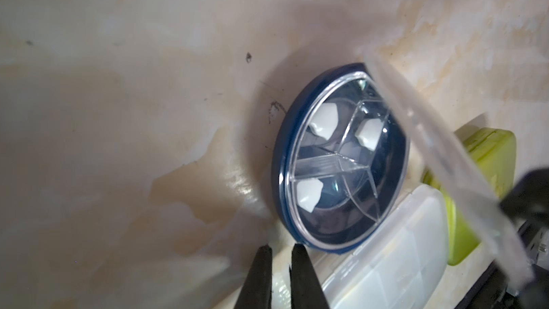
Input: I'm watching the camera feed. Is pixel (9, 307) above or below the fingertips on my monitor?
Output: Below
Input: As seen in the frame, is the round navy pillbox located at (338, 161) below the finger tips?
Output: No
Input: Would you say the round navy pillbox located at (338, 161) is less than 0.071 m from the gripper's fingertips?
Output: Yes
